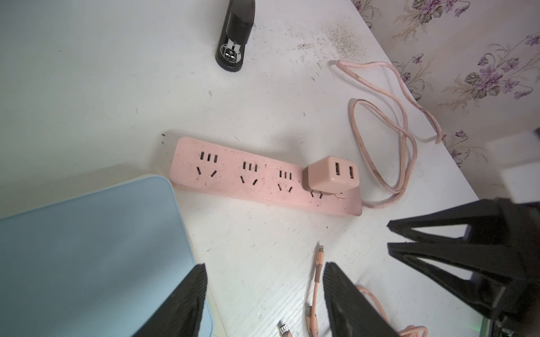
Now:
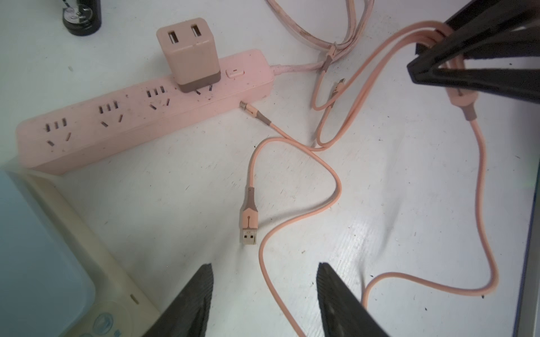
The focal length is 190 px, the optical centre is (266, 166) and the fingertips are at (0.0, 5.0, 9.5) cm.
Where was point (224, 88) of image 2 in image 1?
[329, 202]
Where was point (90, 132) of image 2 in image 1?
[230, 179]
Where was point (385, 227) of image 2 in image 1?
out of view
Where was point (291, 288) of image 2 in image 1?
out of view
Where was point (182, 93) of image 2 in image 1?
[302, 189]
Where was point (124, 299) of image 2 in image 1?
out of view
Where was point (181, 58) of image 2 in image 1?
[332, 183]
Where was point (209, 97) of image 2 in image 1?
[318, 204]
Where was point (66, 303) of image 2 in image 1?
out of view
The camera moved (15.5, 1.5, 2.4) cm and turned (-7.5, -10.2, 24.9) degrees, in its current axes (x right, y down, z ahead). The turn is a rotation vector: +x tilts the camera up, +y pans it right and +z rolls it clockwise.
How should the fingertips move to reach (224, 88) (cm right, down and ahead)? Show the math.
Match in image 1: (329, 202)
Lens distortion: small
Without the rotation = (329, 202) rotated by (7.5, 10.2, -24.9) degrees = (373, 140)
Parallax in x = 373 − 224 = 149 px
Pixels from centre = 373 − 266 = 107 px
Depth = (focal length × move right − pixels from centre × move ahead) ÷ parallax = (190 × 15.5 − 107 × 2.4) ÷ 149 = (2945 − 256.8) ÷ 149 = 2688.2 ÷ 149 = 18.0 cm
Right of the camera ≈ -4.0 cm
Down from the camera ≈ -7.0 cm
From the fingertips = (right, down, depth) − fingertips = (-4.0, -7.0, 18.0) − (0.0, 5.0, 9.5) = (-4.0, -12.0, 8.5) cm
Between the fingers? no
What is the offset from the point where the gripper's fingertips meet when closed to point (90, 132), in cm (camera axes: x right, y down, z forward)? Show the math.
Match in image 1: (230, 179)
Lens distortion: small
Without the rotation = (230, 179) rotated by (7.5, 10.2, -24.9) degrees = (267, 161)
Parallax in x = 267 − 90 = 177 px
Pixels from centre = 267 − 266 = 1 px
Depth = (focal length × move right − pixels from centre × move ahead) ÷ parallax = (190 × 15.5 − 1 × 2.4) ÷ 177 = (2945 − 2.4) ÷ 177 = 2942.6 ÷ 177 = 16.6 cm
Right of the camera ≈ -15.5 cm
Down from the camera ≈ -2.8 cm
From the fingertips = (right, down, depth) − fingertips = (-15.5, -2.8, 16.6) − (0.0, 5.0, 9.5) = (-15.5, -7.8, 7.1) cm
Between the fingers? no
